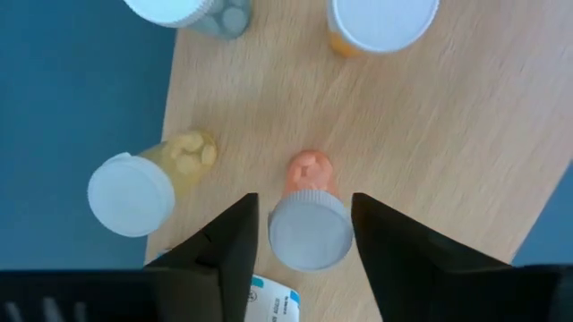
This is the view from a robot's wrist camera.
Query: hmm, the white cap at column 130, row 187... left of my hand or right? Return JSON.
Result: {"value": "left"}
